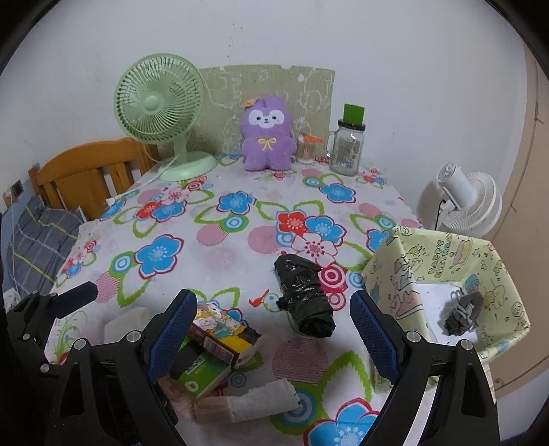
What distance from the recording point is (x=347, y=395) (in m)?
0.156

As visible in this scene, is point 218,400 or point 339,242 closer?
point 218,400

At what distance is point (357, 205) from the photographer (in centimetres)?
41.1

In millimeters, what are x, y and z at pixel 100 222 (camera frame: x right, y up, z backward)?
(-386, 29, -356)

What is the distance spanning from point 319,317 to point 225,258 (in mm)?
161

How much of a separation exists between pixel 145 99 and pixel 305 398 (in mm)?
545

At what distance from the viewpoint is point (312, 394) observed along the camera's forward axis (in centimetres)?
16.0

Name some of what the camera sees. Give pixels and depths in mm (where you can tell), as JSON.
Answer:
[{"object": "wooden chair", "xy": [86, 168]}, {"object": "green desk fan", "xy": [161, 103], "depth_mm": 325}, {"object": "pale green patterned box", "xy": [446, 261], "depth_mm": 208}, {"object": "purple plush", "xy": [266, 136], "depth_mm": 480}, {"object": "white fan", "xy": [470, 199]}, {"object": "glass jar mug", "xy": [347, 148]}]

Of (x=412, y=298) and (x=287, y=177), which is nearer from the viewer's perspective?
(x=412, y=298)

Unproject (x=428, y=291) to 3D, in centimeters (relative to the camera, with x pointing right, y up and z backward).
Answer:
(22.4, -8.0, -23.6)

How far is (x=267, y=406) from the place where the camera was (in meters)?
0.137

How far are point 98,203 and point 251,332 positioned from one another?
93.3cm

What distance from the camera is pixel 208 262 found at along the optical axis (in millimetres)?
290

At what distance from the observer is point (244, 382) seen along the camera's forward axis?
0.559 ft

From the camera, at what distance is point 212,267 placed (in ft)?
0.928

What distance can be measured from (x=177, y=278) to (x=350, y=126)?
18.98 inches

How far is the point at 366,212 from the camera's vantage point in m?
0.393

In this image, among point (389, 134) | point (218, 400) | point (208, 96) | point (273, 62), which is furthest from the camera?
point (389, 134)
